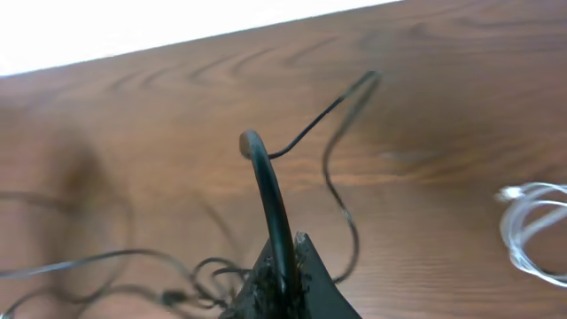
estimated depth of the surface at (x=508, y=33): 462 mm
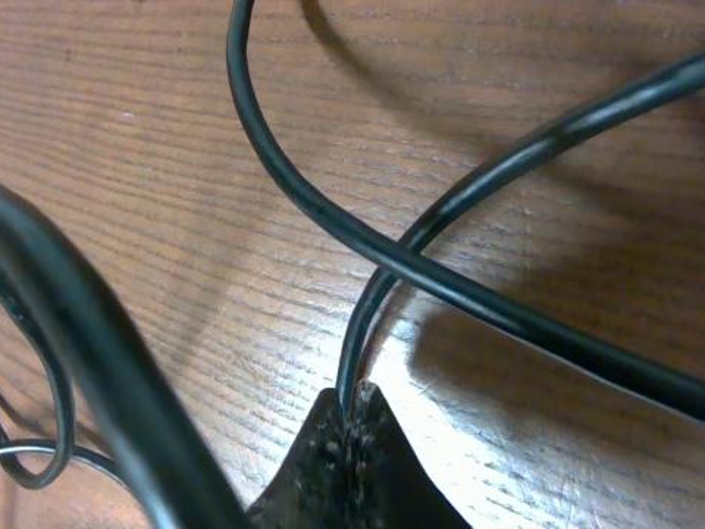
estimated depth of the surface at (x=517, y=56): 102 mm
